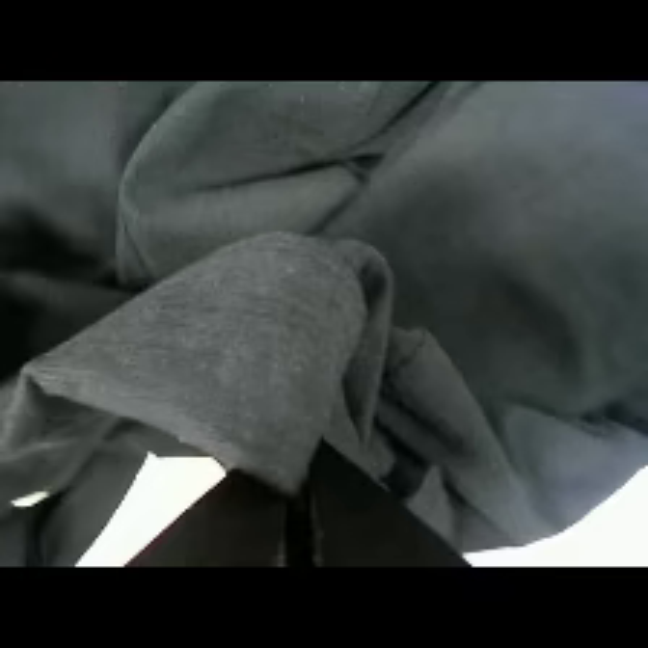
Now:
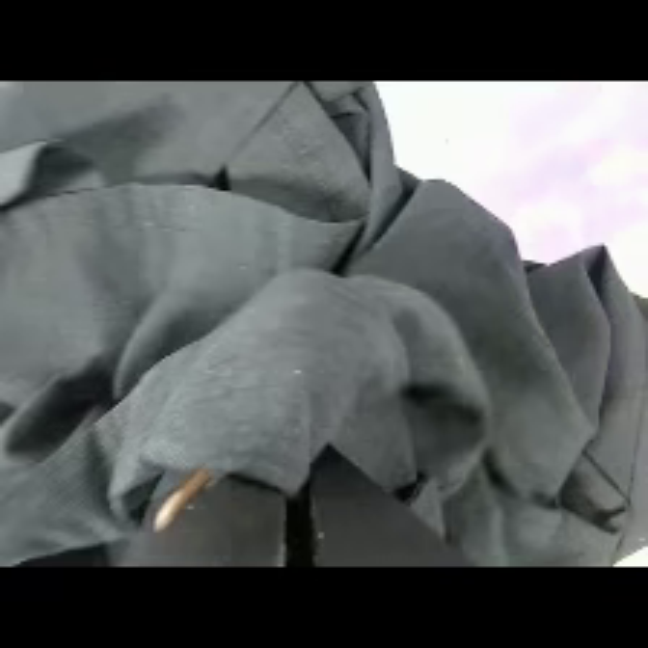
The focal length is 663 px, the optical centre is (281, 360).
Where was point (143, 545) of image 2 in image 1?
moved
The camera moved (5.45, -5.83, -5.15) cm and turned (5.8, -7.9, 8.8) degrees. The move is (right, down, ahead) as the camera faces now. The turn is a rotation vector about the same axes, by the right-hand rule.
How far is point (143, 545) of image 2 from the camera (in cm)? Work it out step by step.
In image 1: it moved, so can't triangulate
Depth by eye ≈ 12.7 cm
